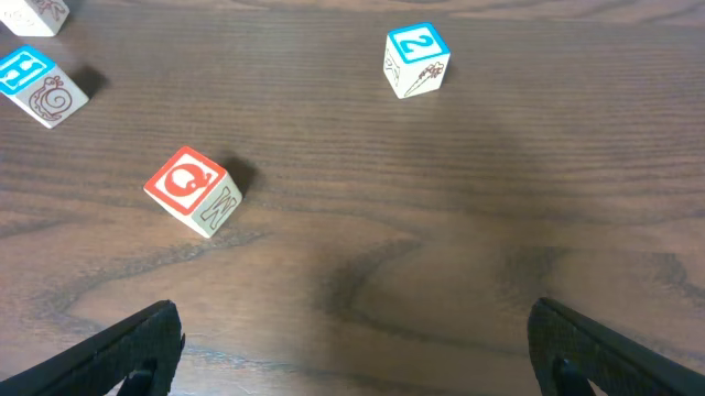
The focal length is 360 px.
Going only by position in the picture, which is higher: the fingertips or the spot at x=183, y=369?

the fingertips

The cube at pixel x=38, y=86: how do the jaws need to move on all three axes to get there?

180 mm to the left, then 44 mm up, then 139 mm forward

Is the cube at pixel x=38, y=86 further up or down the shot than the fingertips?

up

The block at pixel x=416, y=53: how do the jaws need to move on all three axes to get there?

39 mm to the right, then 61 mm up, then 152 mm forward

